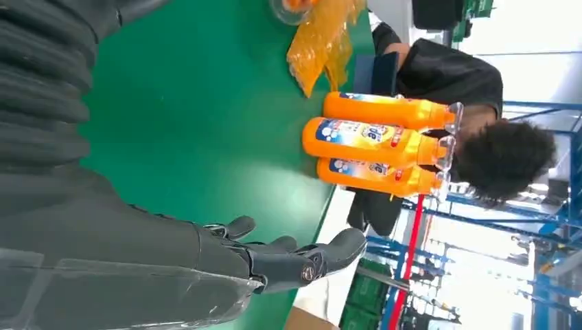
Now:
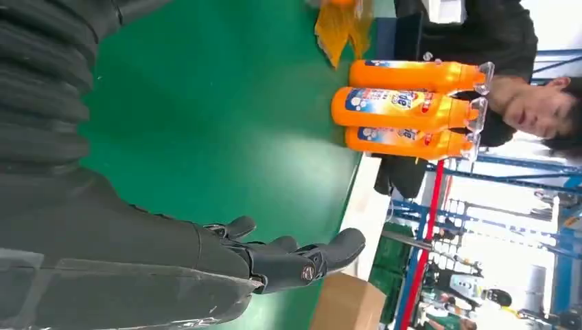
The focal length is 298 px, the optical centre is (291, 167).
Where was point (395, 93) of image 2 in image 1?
[366, 126]
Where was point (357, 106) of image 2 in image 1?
[327, 137]
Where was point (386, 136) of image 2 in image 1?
[357, 169]
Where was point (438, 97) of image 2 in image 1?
[408, 133]
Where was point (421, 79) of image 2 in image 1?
[393, 114]
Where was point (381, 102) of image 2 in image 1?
[351, 133]
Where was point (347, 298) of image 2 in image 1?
out of view
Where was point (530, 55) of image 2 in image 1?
[500, 101]
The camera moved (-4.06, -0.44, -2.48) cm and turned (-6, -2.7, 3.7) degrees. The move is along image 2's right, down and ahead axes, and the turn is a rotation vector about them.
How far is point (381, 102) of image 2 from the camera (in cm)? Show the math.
In image 1: (351, 133)
Lens distortion: small
With the camera's turn undone = (351, 133) rotated by (6, 2.7, -3.7) degrees = (364, 96)
Parallax in x = 364 - 381 = -17 px
Pixels from centre = 364 - 291 = 73 px
Depth = (focal length * move right - pixels from centre * move ahead) / parallax = (298 * (-4.06) - 73 * (-2.48)) / (-17) = (-1209.88 - (-181.04)) / (-17) = -1028.84 / (-17) = 60.5 cm
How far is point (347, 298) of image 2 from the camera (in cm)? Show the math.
In image 1: out of view, so can't triangulate
Depth by eye: about 74.4 cm
